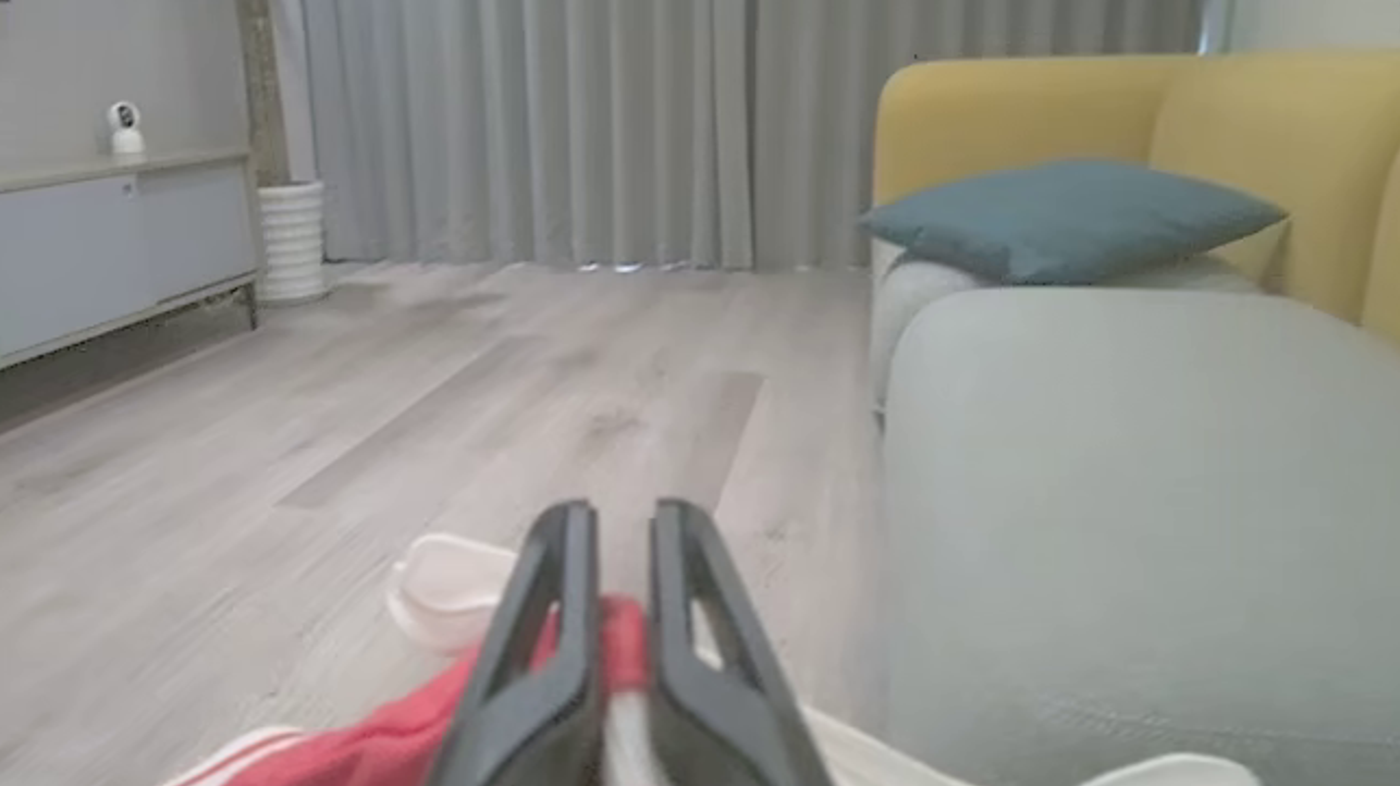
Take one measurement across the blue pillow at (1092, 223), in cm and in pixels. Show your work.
True size ≈ 63.0 cm
Opposite edges: (865, 223), (1274, 223)
Size in the image = 1274 - 865 = 409 px
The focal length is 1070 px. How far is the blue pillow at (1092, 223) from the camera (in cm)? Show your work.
Distance from the camera = focal length * true size / size in the image = 1070 * 63.0 / 409 = 164.8 cm
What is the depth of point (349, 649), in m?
1.32
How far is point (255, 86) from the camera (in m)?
3.19
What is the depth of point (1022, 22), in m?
3.40
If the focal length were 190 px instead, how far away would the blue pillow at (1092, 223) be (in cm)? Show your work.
Distance from the camera = focal length * true size / size in the image = 190 * 63.0 / 409 = 29.3 cm
